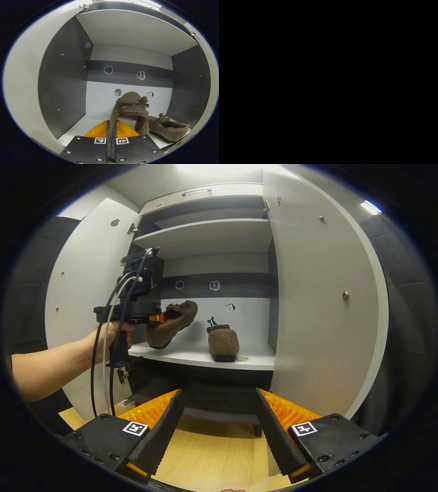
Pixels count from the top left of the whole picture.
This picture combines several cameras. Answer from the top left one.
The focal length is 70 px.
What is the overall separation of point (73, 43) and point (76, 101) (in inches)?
9.61

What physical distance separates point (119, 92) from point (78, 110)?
0.734 ft

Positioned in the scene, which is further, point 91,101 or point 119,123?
point 91,101

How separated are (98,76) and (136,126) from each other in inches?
12.14

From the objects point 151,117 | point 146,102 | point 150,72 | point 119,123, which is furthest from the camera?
point 150,72

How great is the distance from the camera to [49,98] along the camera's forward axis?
0.115 metres

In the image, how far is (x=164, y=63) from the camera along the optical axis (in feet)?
1.146

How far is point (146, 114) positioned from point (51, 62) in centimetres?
22.9

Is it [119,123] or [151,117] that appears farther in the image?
[151,117]

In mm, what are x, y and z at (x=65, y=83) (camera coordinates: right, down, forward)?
(-127, 4, 184)

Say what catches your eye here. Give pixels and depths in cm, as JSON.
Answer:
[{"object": "shoe cabinet", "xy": [64, 75], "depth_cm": 17.0}, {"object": "fuzzy brown shoe", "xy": [131, 109], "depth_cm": 12.4}]

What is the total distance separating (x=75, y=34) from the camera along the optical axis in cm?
16.8

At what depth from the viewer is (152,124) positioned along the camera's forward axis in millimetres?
189

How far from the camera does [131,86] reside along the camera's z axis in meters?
0.359

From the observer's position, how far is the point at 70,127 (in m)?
0.193

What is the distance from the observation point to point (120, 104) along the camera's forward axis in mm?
149

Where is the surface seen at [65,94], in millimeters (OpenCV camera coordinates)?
(-131, 43, 188)

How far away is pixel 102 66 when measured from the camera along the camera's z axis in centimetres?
36.9
